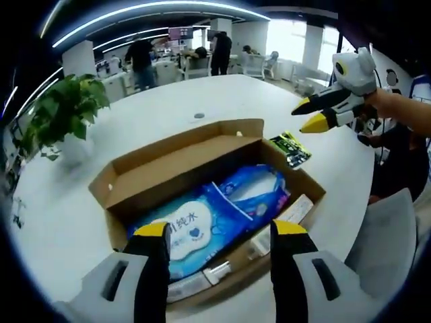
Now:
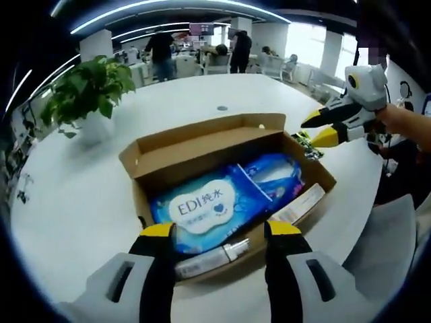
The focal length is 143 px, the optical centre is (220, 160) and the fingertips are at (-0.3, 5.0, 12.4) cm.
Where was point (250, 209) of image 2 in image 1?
[228, 231]
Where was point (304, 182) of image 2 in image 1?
[289, 192]
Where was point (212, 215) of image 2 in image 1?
[188, 240]
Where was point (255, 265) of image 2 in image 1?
[234, 292]
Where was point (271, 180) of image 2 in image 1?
[249, 198]
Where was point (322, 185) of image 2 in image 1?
[310, 196]
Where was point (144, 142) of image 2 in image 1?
[119, 163]
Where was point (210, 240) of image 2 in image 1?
[189, 265]
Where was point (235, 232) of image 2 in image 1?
[214, 257]
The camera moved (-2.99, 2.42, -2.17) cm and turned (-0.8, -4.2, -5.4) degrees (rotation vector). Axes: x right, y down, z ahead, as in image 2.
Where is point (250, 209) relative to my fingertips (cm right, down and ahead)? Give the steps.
Same point in image 1: (228, 231)
Lens distortion: too large to triangulate
Estimated depth ≈ 20.7 cm
Right of the camera ≈ 4.5 cm
Down from the camera ≈ 7.6 cm
From the fingertips = (right, down, depth) - fingertips = (4.5, 7.6, 20.7) - (-0.3, 5.0, 12.4) = (4.8, 2.6, 8.3) cm
Is that point where the fingertips would close? no
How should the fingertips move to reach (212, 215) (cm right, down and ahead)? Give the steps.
Same point in image 1: (188, 240)
Lens distortion: too large to triangulate
Estimated depth ≈ 20.1 cm
Right of the camera ≈ -1.3 cm
Down from the camera ≈ 8.2 cm
From the fingertips = (right, down, depth) - fingertips = (-1.3, 8.2, 20.1) - (-0.3, 5.0, 12.4) = (-1.0, 3.2, 7.7) cm
Is that point where the fingertips would close? no
